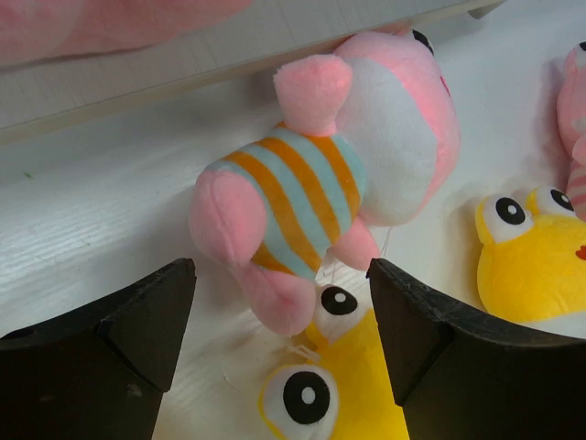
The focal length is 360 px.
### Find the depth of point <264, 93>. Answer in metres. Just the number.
0.237

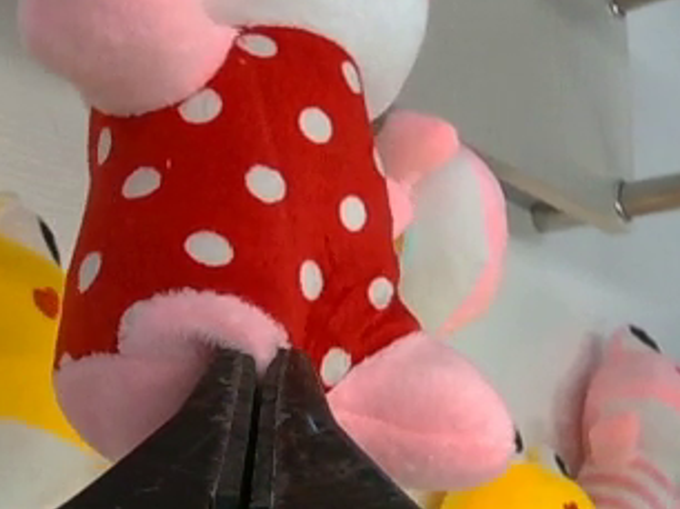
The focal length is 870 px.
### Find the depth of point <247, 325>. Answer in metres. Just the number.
0.142

